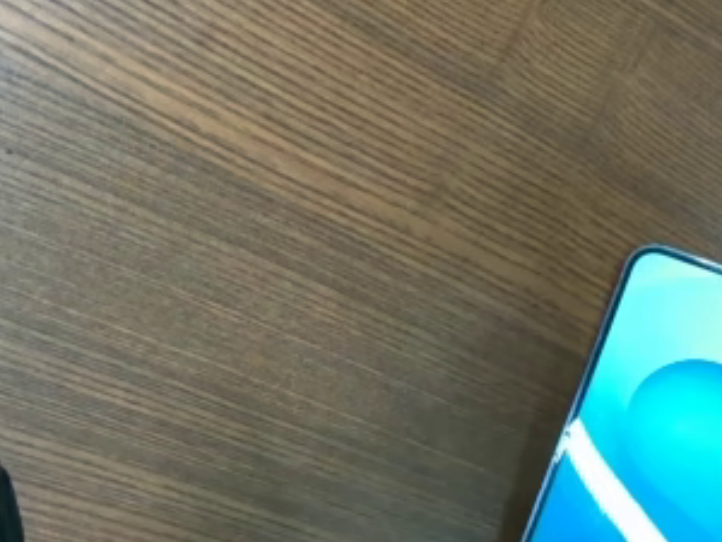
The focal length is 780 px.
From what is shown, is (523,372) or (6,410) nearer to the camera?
(6,410)

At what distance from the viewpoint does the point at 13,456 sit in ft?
0.70

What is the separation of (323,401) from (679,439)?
0.11 m

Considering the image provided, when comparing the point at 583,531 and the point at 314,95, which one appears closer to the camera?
the point at 314,95

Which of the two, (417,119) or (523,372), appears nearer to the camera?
(417,119)

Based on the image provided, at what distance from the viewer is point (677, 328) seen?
0.23 metres

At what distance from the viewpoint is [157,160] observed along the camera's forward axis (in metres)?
0.21

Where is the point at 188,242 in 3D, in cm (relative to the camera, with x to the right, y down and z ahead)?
(-4.6, -0.8, 21.4)

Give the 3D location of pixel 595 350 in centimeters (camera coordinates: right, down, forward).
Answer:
(7.3, 2.4, 23.9)

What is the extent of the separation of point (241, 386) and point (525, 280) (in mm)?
90

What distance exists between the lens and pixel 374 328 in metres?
0.23

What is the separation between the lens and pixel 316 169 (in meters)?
0.22

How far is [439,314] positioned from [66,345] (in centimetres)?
10.3

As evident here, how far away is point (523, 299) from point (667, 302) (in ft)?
0.14

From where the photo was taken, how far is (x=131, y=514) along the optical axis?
22.2cm

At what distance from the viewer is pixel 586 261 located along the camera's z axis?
9.53 inches

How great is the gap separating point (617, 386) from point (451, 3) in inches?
4.90

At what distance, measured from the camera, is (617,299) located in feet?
0.77

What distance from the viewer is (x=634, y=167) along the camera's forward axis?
241 millimetres

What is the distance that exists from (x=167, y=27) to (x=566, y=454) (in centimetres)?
16.9

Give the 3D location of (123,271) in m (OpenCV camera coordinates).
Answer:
(-0.062, 0.000, 0.211)
